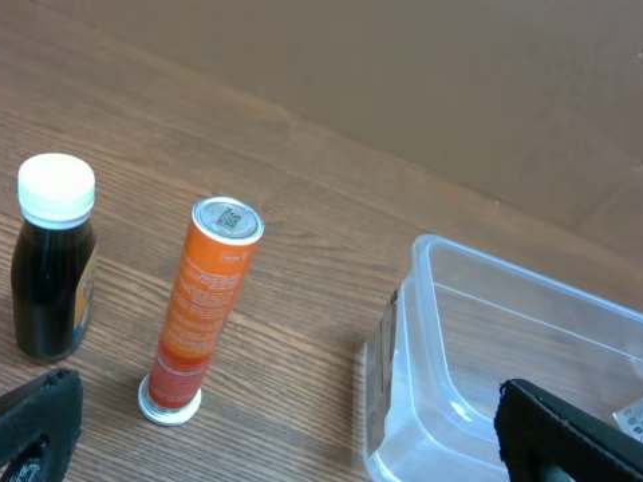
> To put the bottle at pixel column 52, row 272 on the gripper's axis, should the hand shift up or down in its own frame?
Down.
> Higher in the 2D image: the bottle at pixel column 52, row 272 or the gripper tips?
The bottle at pixel column 52, row 272.
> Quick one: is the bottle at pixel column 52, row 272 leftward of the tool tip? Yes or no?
Yes.
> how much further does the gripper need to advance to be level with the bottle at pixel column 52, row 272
9.6 cm.
